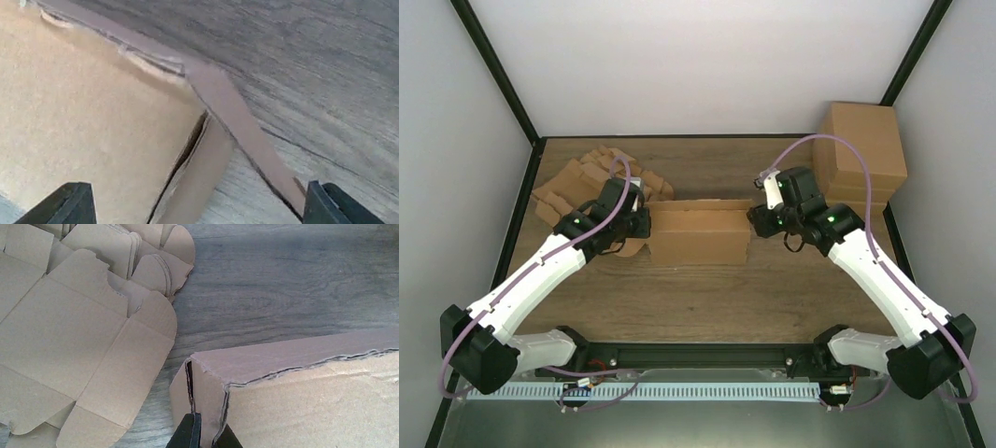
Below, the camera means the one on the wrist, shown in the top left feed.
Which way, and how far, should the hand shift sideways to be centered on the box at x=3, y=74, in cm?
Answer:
6.9 cm to the left
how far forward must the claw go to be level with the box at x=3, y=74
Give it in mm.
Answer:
about 63 mm
